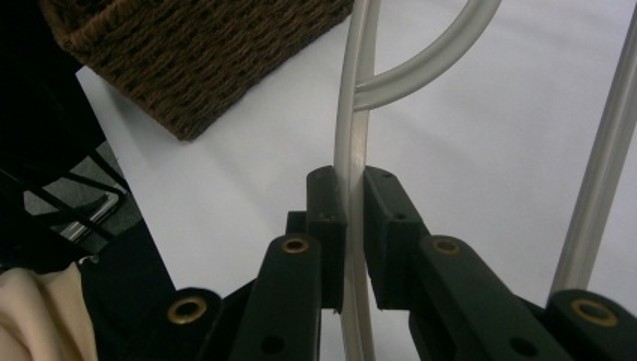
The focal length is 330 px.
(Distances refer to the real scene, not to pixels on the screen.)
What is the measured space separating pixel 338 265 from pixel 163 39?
0.230 metres

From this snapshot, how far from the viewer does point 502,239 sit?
0.618 ft

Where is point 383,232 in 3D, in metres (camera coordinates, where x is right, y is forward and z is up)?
(0.015, 0.074, -0.012)

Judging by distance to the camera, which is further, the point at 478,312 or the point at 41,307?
the point at 41,307

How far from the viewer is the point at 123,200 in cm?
115.1

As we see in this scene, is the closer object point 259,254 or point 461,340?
point 461,340

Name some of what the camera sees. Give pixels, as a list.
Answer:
- hanger (353,113)

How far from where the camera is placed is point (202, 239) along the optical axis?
25.4cm

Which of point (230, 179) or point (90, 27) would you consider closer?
point (90, 27)

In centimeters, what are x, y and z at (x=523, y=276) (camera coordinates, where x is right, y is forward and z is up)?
(11.3, 17.8, -5.3)

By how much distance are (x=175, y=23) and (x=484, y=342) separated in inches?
10.24

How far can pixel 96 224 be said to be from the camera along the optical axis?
1.097m

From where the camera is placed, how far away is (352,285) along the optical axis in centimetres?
8.9

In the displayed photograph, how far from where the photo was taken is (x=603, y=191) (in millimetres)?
91

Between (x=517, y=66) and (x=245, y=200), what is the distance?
223 mm

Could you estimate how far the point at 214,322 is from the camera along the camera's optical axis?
0.053 meters

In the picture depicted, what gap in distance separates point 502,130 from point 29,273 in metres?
0.453

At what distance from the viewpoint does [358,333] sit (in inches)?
3.57
